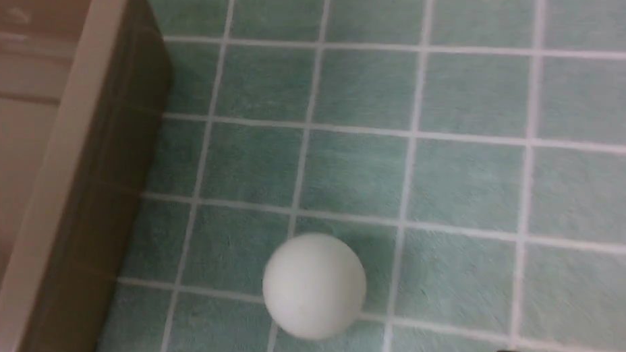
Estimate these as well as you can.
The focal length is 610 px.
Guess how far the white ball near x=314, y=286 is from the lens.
Somewhere near 22 cm.

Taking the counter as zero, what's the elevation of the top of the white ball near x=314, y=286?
Its top is 4 cm up.

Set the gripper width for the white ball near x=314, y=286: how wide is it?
Approximately 4 cm.

